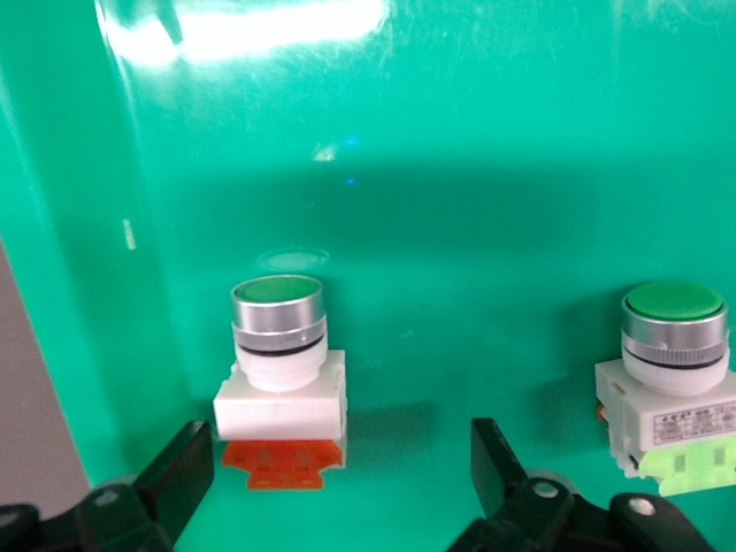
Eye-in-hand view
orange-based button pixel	x=278, y=368
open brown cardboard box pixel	Not found
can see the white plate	False
